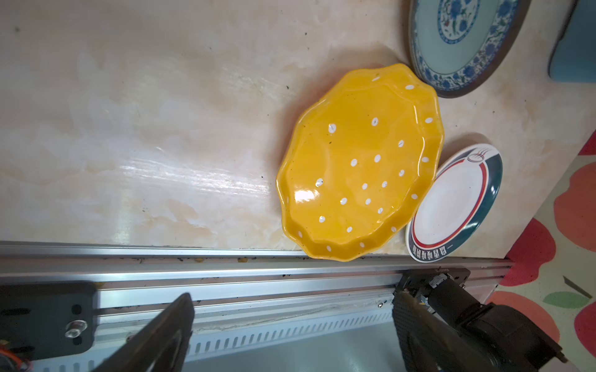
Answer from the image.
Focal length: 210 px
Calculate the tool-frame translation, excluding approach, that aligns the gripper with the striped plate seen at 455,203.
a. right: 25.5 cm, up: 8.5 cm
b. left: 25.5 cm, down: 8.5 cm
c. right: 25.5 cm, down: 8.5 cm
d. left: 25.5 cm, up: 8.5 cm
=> c
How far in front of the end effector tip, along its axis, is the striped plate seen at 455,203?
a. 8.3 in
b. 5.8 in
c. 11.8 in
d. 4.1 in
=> a
